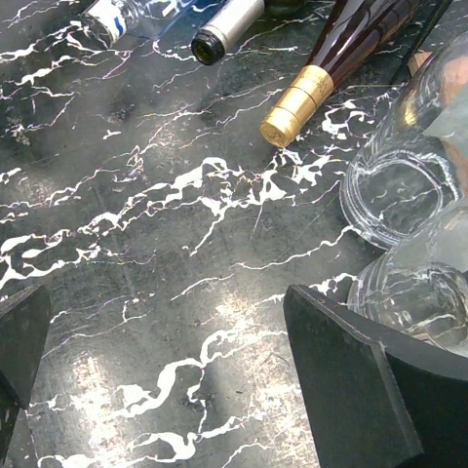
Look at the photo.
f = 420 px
Where does the wine bottle at pixel [365, 21] sit laterally compared with the fingertips? No need to be exact.

right 160 mm

The wine bottle at pixel [365, 21] — how far ahead of the fingertips along the approach axis? No need to be exact.

265 mm

